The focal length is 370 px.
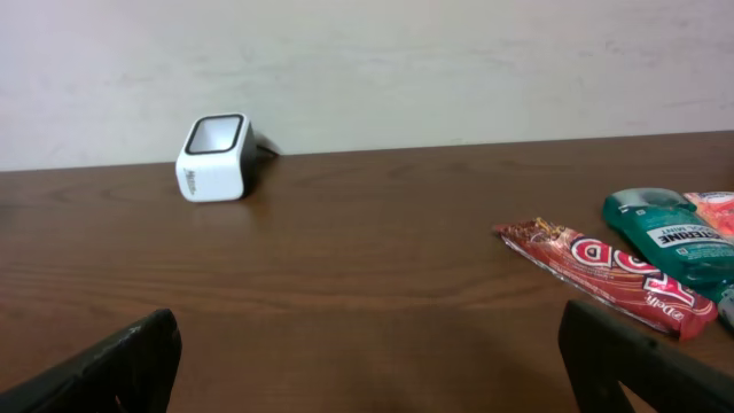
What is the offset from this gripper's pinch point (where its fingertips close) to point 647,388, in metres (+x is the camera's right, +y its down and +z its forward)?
(0.051, -0.002, -0.028)

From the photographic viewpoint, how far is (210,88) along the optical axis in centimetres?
57.4

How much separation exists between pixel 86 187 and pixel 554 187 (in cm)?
68.9

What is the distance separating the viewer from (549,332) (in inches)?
11.15

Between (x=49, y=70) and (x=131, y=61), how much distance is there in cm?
13.7

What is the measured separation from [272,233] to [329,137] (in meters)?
0.229

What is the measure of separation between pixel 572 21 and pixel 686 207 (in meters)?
0.296

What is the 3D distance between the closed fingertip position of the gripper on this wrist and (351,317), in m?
0.229

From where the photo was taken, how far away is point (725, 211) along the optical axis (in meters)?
0.359

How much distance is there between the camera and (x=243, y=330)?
31.3 centimetres

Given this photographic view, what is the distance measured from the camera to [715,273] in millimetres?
285

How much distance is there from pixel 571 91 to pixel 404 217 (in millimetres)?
334

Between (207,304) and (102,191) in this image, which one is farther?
(102,191)

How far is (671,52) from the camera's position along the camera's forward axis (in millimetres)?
509

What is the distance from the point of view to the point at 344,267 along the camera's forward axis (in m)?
0.369

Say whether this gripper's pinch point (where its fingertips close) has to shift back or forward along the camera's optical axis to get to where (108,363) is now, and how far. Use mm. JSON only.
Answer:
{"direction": "back", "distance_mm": 26}

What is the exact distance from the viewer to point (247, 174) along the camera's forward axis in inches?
20.28

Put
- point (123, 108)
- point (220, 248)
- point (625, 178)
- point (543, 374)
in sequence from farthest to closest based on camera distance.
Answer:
point (123, 108) → point (625, 178) → point (220, 248) → point (543, 374)

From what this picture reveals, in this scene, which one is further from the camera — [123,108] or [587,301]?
[123,108]

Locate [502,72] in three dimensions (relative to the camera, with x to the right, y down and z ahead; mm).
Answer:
(202, -191, 537)

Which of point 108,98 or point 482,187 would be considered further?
point 108,98

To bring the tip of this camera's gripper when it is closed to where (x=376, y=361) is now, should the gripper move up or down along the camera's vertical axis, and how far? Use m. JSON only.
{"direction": "down", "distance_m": 0.082}

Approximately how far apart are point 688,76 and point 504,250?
1.390ft

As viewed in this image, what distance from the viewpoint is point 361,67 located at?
0.546m

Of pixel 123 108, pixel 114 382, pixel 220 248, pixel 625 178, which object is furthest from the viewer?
pixel 123 108

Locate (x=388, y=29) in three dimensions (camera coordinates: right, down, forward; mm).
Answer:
(34, -246, 518)

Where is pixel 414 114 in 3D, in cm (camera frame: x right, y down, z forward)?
(7.9, -14.0, 57.4)
